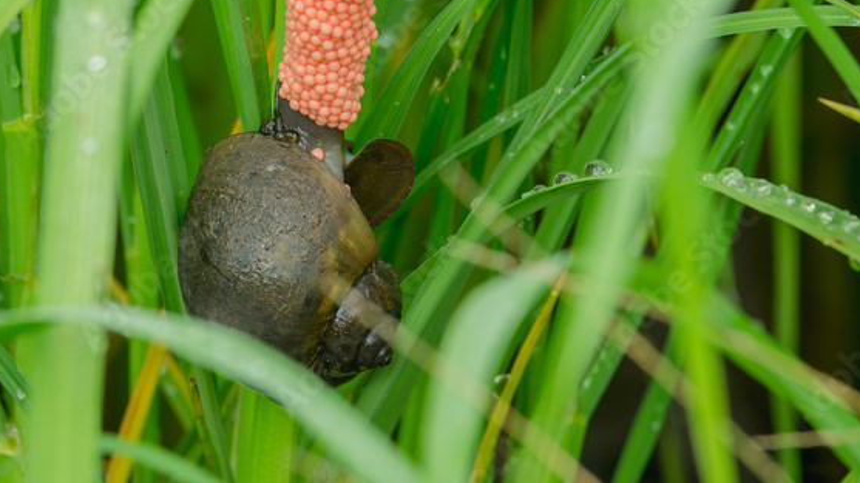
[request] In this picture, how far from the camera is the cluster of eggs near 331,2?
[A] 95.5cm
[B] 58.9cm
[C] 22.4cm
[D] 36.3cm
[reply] C
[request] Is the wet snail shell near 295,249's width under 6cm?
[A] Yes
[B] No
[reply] A
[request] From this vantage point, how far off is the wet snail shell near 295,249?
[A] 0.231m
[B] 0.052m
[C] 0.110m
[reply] A
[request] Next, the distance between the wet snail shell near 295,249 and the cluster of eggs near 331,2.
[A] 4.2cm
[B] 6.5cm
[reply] A
